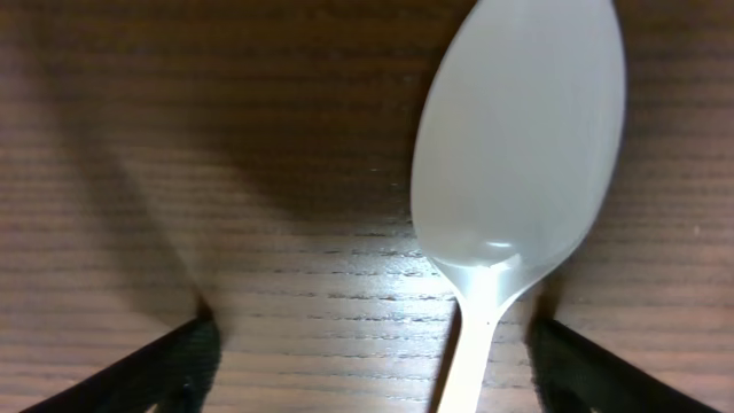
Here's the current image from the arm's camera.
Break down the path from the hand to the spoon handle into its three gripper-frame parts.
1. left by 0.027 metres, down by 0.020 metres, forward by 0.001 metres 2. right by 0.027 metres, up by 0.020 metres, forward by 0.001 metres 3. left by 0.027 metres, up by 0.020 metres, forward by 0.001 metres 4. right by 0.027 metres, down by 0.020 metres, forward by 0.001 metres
4

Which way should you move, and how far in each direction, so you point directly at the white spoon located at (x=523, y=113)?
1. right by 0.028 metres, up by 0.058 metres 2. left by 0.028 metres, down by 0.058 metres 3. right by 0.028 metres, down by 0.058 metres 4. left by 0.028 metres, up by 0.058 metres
1

